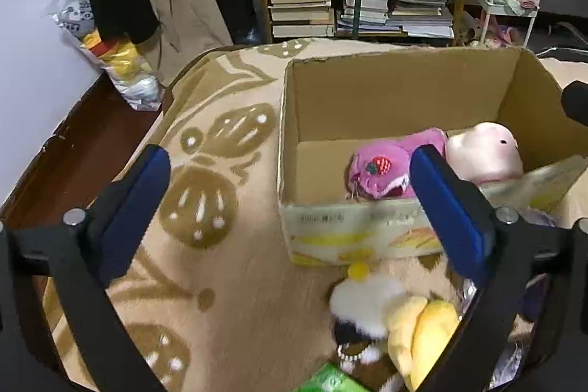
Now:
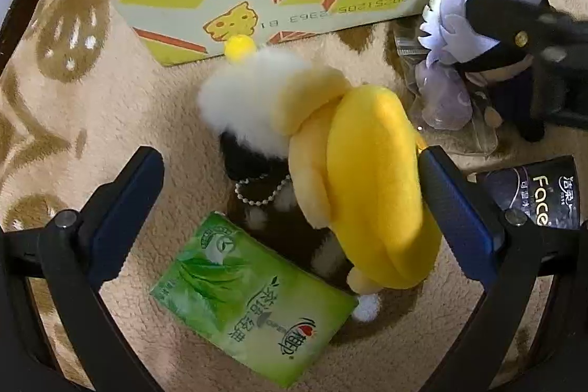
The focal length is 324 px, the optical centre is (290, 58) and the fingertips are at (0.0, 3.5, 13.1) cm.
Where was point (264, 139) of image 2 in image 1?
[375, 330]
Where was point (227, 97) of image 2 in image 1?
[357, 306]
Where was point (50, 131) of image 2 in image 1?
[174, 282]
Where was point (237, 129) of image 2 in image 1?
[357, 322]
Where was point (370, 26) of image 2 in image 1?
[439, 254]
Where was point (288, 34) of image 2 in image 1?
[387, 259]
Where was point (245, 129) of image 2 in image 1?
[363, 322]
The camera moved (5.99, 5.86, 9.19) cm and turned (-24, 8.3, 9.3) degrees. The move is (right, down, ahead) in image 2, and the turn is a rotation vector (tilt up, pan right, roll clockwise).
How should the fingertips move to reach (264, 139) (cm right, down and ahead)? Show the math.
In image 1: (375, 330)
Lens distortion: too large to triangulate
Depth by eye ≈ 11.9 cm
Right of the camera = (x - centre x) · depth / focal length = (264 - 290) · 11.9 / 324 = -1.0 cm
Down from the camera = (y - centre y) · depth / focal length = (139 - 58) · 11.9 / 324 = 3.0 cm
Offset = (right, down, depth) - fingertips = (-1.0, 3.0, 11.9) - (0.0, 3.5, 13.1) = (-1.0, -0.5, -1.2) cm
Between the fingers? yes
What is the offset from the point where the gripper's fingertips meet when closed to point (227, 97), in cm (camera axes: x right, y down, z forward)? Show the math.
In image 1: (357, 306)
Lens distortion: too large to triangulate
Depth by eye ≈ 12.8 cm
Right of the camera = (x - centre x) · depth / focal length = (227 - 290) · 12.8 / 324 = -2.5 cm
Down from the camera = (y - centre y) · depth / focal length = (97 - 58) · 12.8 / 324 = 1.5 cm
Offset = (right, down, depth) - fingertips = (-2.5, 1.5, 12.8) - (0.0, 3.5, 13.1) = (-2.5, -2.0, -0.3) cm
Between the fingers? no
